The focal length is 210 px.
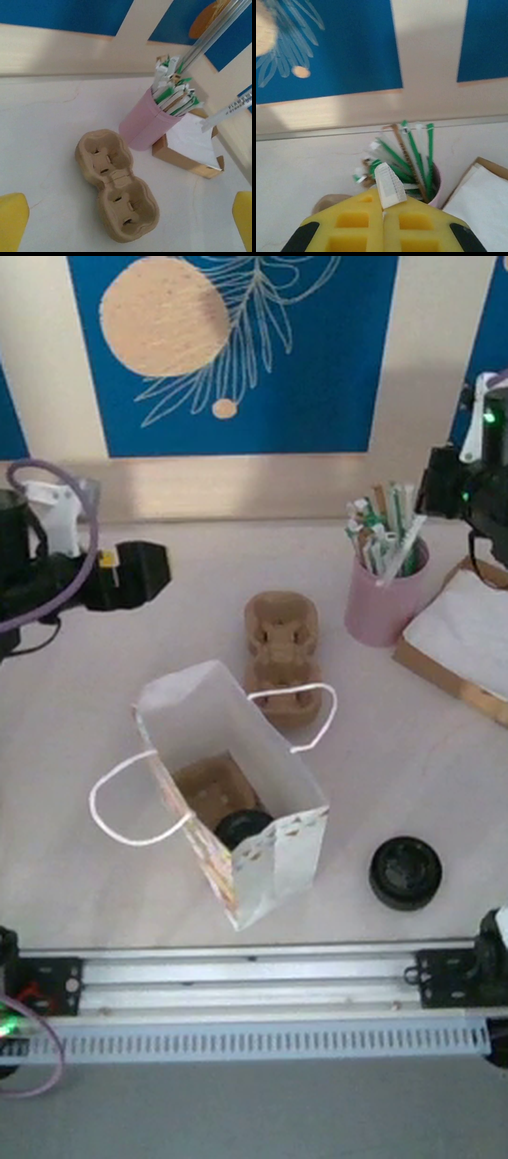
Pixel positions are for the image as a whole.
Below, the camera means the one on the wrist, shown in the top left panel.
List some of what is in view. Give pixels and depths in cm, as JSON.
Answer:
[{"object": "flat brown box", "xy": [184, 160], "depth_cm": 55.0}, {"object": "brown cardboard cup tray", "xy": [115, 183], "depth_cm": 38.1}, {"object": "pink cup", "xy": [143, 125], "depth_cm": 47.9}]

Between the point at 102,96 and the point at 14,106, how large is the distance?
0.23m

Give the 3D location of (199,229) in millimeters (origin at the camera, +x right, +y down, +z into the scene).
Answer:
(180, 254, 502)

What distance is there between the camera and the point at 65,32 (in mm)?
476

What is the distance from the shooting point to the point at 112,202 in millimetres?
401

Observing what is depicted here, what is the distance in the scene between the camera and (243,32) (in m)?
0.69

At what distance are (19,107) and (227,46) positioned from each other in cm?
70.7

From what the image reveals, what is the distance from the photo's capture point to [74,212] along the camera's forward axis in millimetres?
391

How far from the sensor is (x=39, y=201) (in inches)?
14.69

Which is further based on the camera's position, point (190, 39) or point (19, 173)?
point (190, 39)

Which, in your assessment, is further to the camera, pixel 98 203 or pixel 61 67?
pixel 61 67

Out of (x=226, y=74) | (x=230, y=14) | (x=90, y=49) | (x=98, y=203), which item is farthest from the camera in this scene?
(x=226, y=74)

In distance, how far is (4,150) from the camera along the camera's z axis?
39.3 cm

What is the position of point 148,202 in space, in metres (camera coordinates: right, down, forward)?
(0.044, 0.148, 0.396)

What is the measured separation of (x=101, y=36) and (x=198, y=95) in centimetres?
49.4

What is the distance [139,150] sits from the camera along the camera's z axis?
0.55 metres

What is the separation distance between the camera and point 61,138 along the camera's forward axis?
1.519 feet

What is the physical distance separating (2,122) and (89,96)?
0.23 metres
